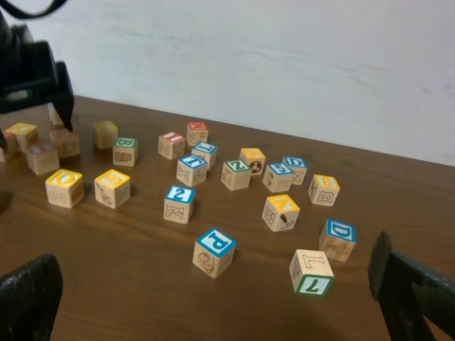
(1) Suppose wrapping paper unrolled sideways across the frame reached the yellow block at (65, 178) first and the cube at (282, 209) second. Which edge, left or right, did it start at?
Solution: left
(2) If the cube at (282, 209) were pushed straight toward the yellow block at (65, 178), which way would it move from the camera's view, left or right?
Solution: left
